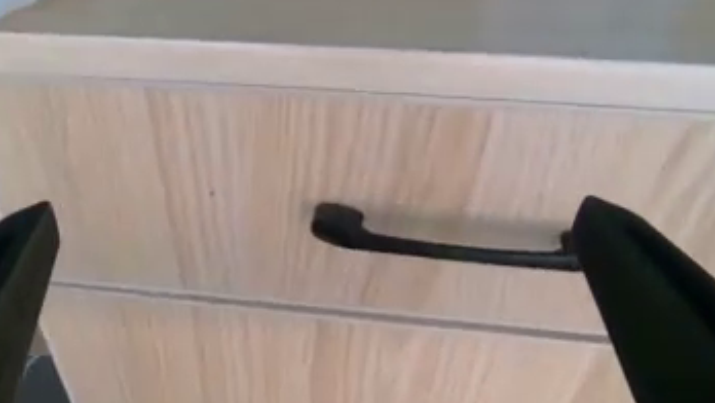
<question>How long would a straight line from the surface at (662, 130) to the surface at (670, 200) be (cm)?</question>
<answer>about 4 centimeters</answer>
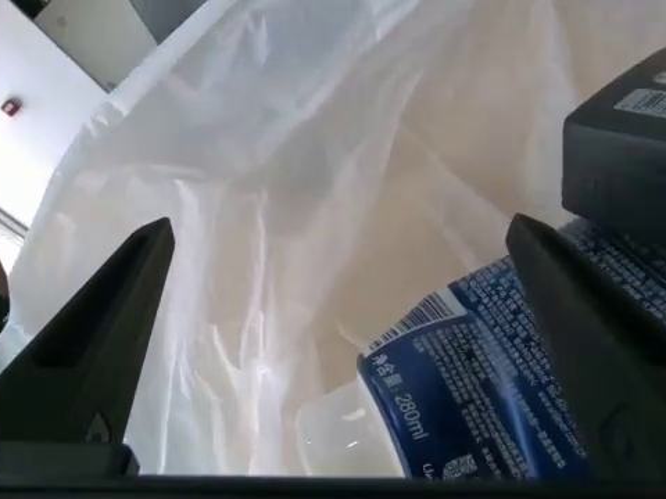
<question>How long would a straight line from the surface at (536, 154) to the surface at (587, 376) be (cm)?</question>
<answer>about 14 centimeters</answer>
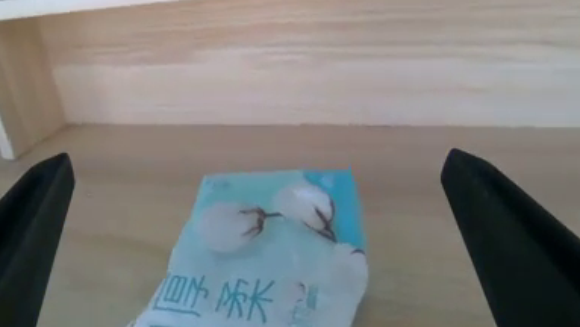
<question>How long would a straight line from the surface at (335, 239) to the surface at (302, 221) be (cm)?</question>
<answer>about 2 centimeters</answer>
